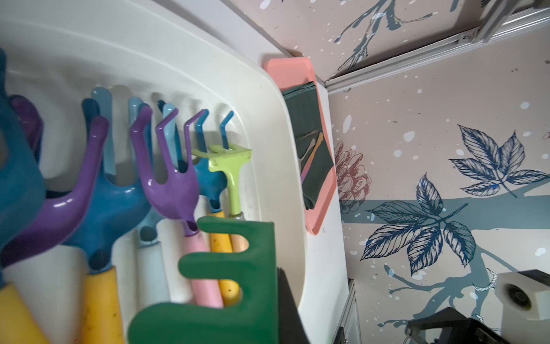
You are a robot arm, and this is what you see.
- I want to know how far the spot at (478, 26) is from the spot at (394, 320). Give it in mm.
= 923
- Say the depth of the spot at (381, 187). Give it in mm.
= 702
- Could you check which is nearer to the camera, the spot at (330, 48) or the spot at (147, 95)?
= spot at (147, 95)
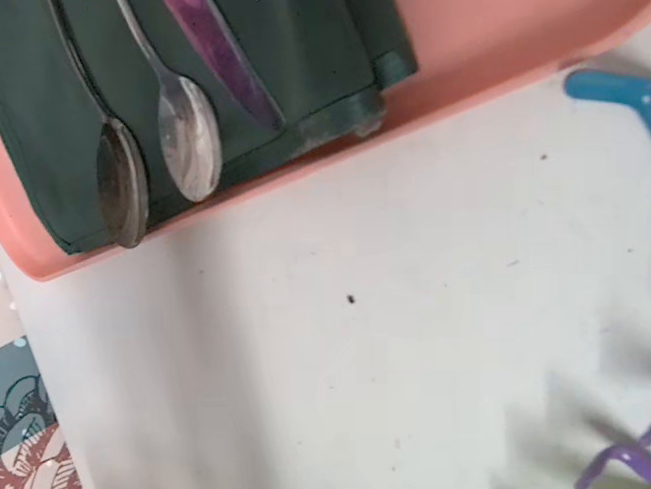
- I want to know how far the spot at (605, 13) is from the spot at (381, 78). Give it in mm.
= 50
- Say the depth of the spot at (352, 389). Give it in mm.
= 291
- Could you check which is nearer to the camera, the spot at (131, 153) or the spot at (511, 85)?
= spot at (511, 85)
